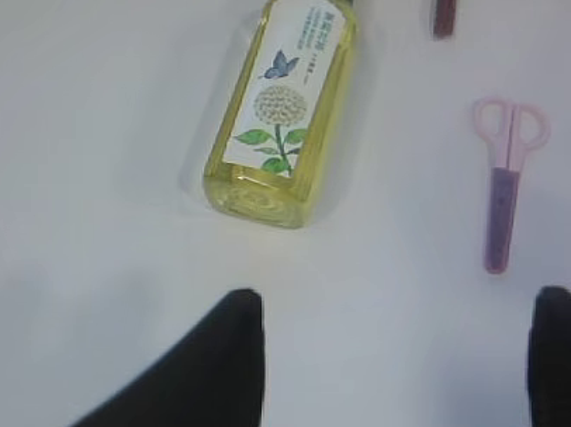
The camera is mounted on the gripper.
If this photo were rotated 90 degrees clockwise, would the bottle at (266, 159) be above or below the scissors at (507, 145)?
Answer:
above
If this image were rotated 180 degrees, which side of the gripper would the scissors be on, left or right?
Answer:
left
